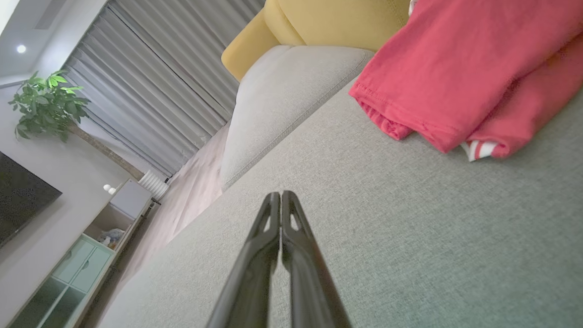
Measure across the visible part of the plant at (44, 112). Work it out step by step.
Actual span ≈ 73.3 cm
Endpoints: (23, 137), (67, 86)
Span in pixels = √((67 − 23)² + (137 − 86)²) = 67 px
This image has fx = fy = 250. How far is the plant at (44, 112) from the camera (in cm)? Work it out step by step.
Depth = focal length × actual span / span in pixels = 250 × 73.3 / 67 = 273.5 cm
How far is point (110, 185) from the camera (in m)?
2.914
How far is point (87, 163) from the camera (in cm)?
293.6
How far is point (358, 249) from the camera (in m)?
0.187
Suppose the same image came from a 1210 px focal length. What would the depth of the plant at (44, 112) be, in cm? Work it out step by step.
Depth = focal length × actual span / span in pixels = 1210 × 73.3 / 67 = 1323.8 cm
